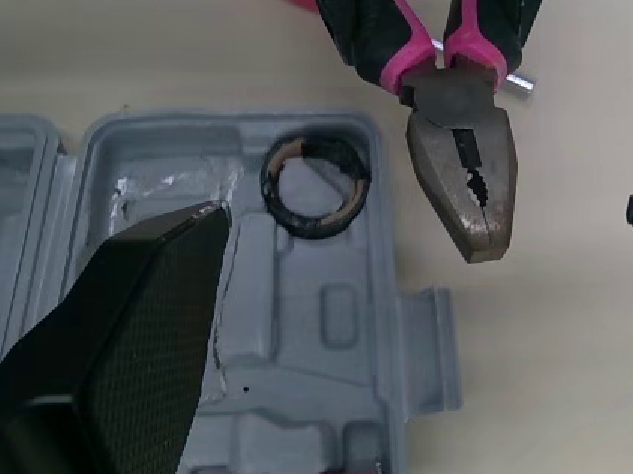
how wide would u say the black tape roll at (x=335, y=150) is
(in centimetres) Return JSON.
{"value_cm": 4.3}
